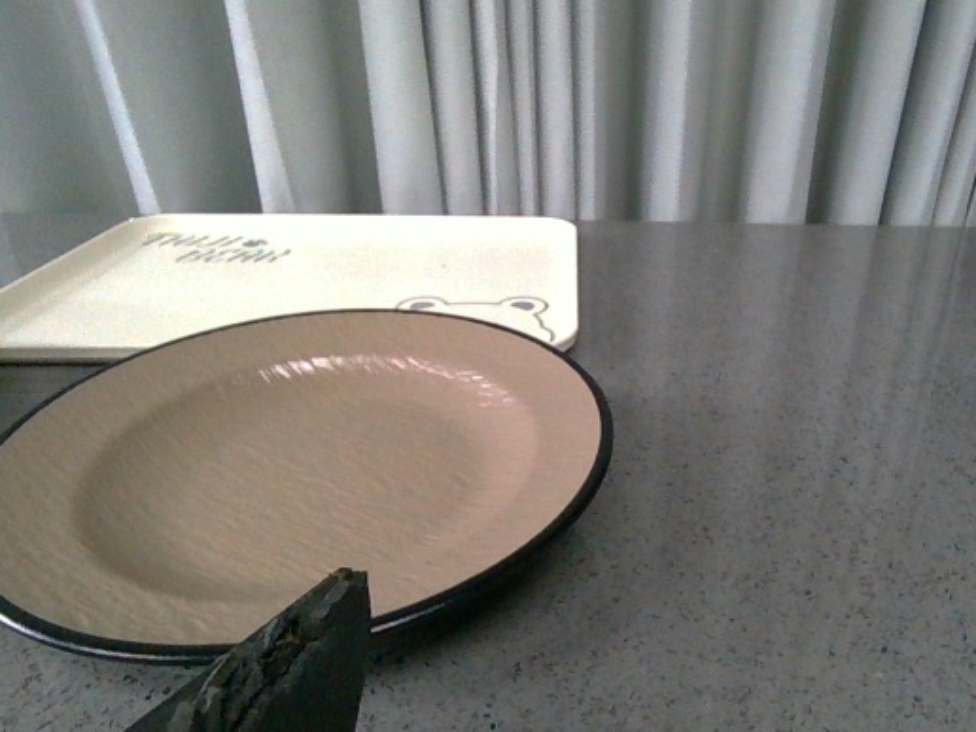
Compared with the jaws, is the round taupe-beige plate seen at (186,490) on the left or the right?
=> left
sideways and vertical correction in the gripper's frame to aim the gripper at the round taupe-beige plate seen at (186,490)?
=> left by 17 cm and down by 10 cm
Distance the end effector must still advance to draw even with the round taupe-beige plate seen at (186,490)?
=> around 17 cm
